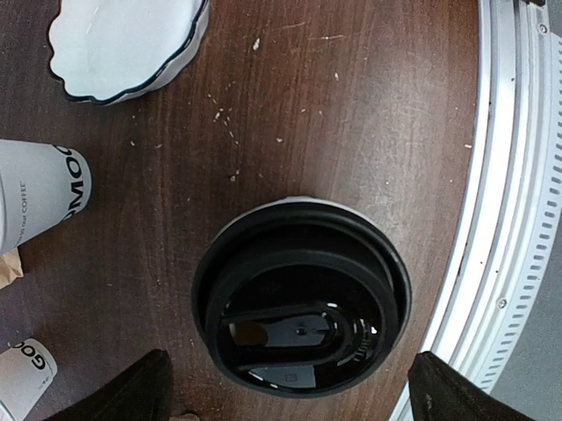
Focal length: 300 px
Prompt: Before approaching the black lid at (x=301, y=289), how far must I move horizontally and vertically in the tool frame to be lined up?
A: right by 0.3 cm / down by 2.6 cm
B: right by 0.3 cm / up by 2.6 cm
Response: B

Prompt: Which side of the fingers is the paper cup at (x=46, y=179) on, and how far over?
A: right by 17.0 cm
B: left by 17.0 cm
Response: B

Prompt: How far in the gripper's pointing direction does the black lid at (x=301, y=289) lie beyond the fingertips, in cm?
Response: 1.4 cm

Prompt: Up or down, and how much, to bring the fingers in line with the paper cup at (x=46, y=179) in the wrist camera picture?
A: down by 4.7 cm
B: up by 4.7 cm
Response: B

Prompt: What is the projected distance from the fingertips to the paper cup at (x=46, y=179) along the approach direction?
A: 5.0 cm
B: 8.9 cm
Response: B

